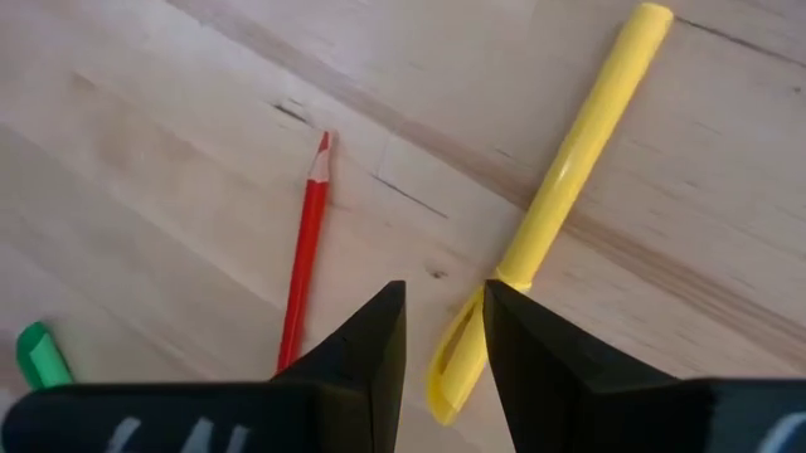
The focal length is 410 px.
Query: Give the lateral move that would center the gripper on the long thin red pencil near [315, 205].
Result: 4.3 cm to the left.
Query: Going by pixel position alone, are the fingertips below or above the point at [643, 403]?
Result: In the photo, the fingertips are above the point at [643, 403].
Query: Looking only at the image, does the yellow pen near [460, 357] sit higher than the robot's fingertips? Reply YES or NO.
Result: NO.
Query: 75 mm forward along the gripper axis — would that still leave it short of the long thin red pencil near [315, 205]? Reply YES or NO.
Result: NO
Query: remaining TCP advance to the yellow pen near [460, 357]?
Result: 1.8 cm more.
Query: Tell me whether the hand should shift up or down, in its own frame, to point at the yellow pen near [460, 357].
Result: You'd move down.
